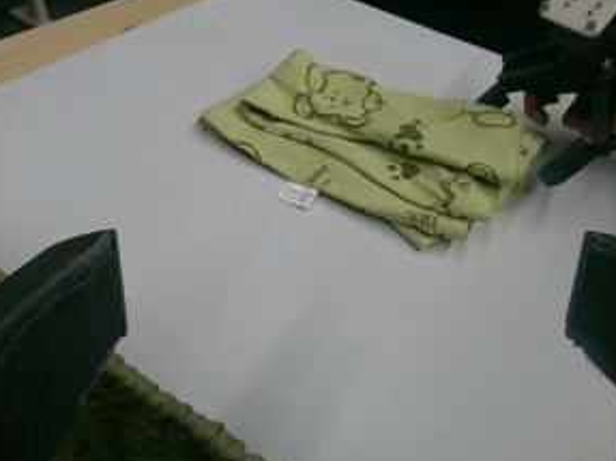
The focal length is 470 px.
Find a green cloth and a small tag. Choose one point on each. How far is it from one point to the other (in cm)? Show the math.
Green cloth: at (419, 157), depth ≈ 37.3 cm
Small tag: at (297, 194), depth ≈ 34.5 cm
Difference across the image ≈ 10.2 cm
Depth difference = 37.3 − 34.5 = 2.8 cm
Straight-line distance = √(difference across the image² + depth difference²) = √(10.2² + 2.8²) = 10.6 cm
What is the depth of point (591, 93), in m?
0.37
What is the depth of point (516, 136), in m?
0.36
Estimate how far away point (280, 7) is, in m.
0.57
